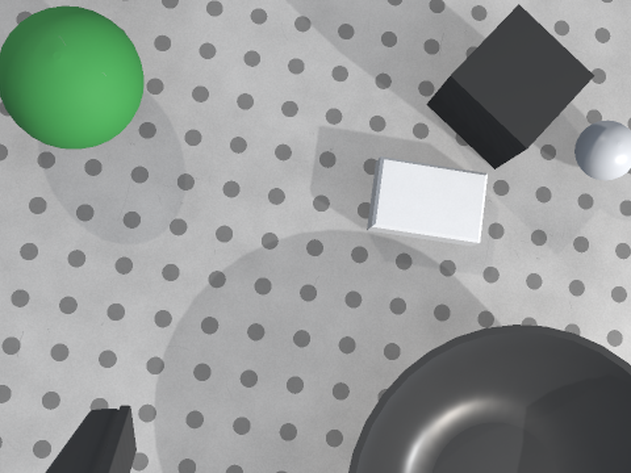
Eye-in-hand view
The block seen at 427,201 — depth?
about 0.357 meters
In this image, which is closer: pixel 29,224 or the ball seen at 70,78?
the ball seen at 70,78
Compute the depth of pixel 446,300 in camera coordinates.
about 0.370 meters
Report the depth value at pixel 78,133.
about 0.323 meters
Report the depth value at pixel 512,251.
about 0.375 meters
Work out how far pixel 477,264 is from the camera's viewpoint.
about 0.373 meters
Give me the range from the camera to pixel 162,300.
about 0.358 meters
